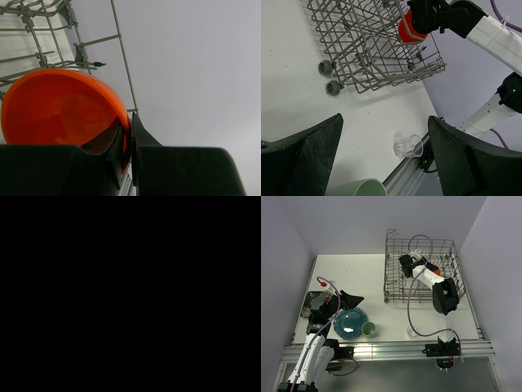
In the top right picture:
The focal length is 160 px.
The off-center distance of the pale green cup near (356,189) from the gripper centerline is 43mm to the left.
